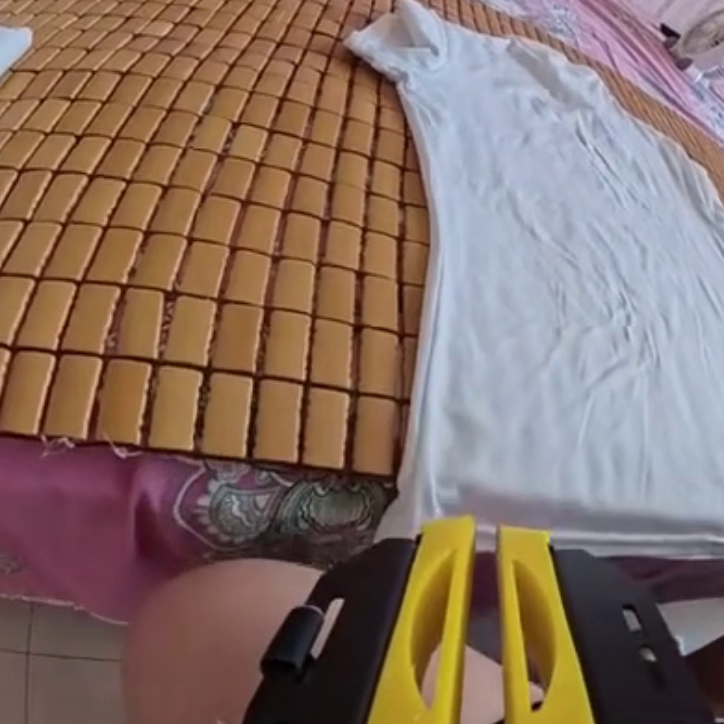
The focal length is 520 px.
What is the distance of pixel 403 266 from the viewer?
321mm

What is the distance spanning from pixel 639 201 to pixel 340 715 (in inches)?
23.12

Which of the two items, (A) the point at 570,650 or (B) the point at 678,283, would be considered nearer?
(A) the point at 570,650

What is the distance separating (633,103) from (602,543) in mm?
750

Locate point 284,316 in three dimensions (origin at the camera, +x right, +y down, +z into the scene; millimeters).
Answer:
(-39, -24, 273)

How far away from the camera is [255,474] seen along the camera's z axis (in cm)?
23.6

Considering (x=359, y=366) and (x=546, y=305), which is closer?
(x=359, y=366)

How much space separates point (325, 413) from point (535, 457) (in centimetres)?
11.7

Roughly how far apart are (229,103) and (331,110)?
0.07m

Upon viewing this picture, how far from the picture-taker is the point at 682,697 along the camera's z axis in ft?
0.19

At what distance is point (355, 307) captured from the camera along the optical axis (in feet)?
0.96

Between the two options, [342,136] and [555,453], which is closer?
[555,453]

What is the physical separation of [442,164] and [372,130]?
0.06 metres

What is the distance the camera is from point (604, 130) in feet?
1.92

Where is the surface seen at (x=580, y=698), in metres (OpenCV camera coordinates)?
(0.031, 0.049, 0.061)

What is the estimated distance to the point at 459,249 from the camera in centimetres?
34.4

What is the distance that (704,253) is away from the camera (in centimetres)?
51.8

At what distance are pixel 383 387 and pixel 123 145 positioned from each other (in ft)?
0.73

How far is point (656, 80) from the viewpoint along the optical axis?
0.91 meters

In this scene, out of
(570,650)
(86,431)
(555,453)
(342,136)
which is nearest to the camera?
(570,650)

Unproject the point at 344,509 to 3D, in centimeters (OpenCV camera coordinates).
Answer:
(-1.0, 7.2, 25.4)

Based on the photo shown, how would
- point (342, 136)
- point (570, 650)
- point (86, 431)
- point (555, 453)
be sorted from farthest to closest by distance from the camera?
1. point (342, 136)
2. point (555, 453)
3. point (86, 431)
4. point (570, 650)

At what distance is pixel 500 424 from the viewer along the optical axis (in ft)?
0.91
